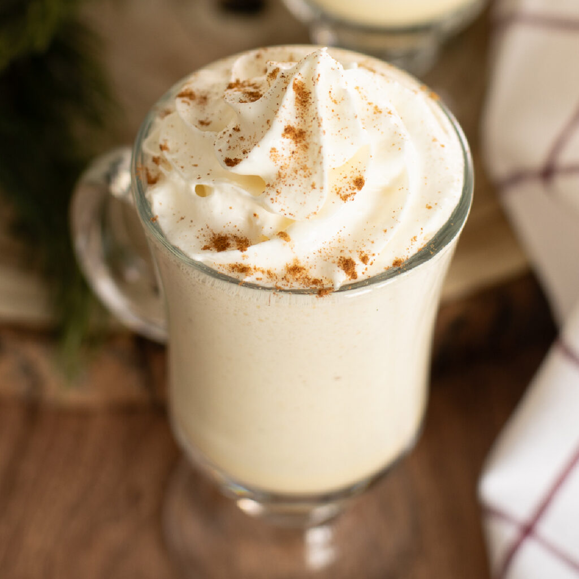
estimated width of the mug rim (millimetres): 69
the whipped cream swirl breadth (millimetres): 64
